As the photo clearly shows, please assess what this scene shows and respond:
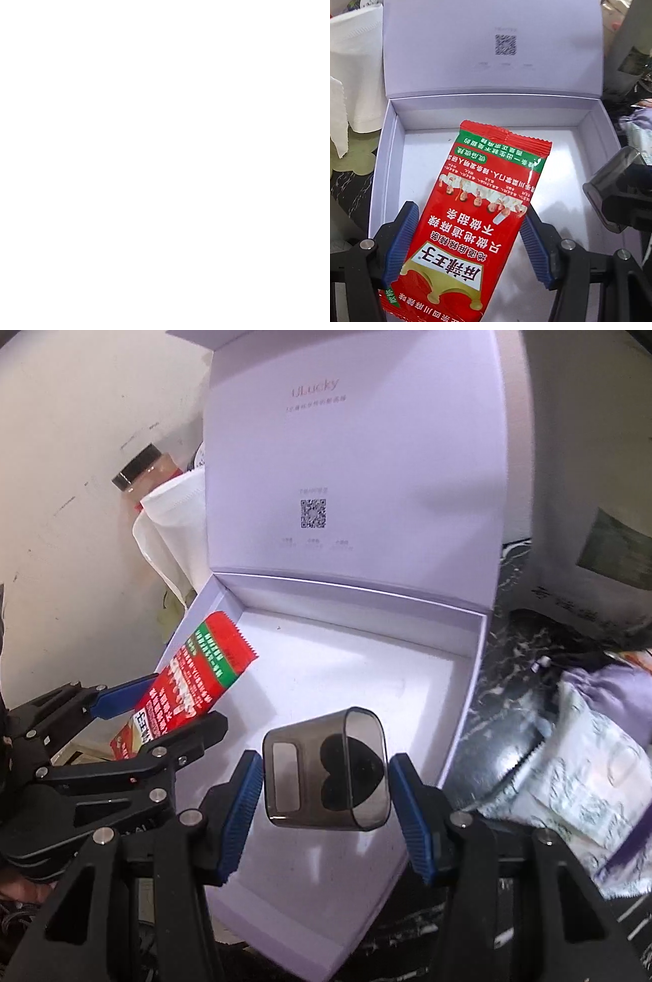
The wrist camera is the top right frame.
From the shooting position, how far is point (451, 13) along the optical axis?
157mm

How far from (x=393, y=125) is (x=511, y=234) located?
167 mm

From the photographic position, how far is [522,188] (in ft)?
0.317

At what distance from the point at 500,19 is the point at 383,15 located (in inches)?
4.72

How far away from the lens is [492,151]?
0.103 m

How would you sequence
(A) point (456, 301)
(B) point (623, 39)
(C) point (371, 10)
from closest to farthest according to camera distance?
1. (A) point (456, 301)
2. (C) point (371, 10)
3. (B) point (623, 39)

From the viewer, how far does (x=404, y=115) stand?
0.681 feet

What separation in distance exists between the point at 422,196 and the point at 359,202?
8.2cm

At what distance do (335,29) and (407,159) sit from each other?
165 mm

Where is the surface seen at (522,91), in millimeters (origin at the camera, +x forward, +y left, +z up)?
(203, -34, 71)

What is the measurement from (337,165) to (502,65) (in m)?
0.233

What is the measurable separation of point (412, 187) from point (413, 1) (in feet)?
0.653

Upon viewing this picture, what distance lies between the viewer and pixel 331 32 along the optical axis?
0.373 feet

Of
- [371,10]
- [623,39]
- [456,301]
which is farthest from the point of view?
[623,39]

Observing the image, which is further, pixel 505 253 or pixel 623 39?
pixel 623 39

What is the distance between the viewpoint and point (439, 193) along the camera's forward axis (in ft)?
0.324

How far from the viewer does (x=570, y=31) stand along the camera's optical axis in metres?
0.184

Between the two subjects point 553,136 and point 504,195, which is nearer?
point 504,195

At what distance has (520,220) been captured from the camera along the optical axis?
95mm

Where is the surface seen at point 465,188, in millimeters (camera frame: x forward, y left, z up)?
(98, 12, -14)

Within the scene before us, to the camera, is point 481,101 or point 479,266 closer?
point 479,266

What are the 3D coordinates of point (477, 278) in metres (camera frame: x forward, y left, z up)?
(0.085, 0.005, -0.057)

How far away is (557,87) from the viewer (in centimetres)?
20.5
